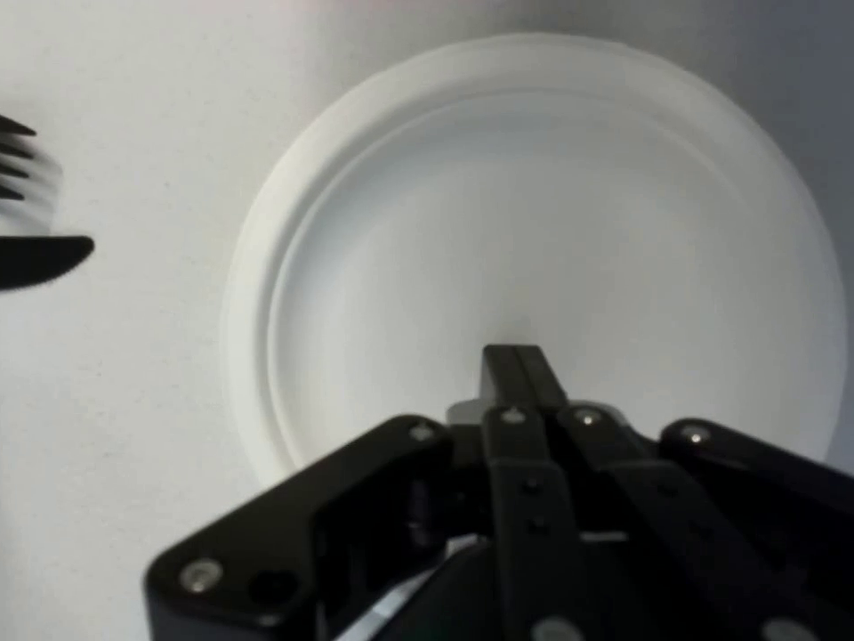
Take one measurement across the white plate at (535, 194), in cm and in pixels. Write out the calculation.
Real span ≈ 15.1 cm
Opposite edges: (233, 265), (829, 239)
Span in pixels = √((829 − 233)² + (265 − 239)²) = 597 px
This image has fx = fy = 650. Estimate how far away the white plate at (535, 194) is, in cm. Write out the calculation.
Depth = focal length × real span / span in pixels = 650 × 15.1 / 597 = 16.4 cm
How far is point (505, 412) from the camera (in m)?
0.128
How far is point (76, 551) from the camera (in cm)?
18.7
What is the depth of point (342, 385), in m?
0.177
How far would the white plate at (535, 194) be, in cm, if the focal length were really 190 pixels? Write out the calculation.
Depth = focal length × real span / span in pixels = 190 × 15.1 / 597 = 4.8 cm
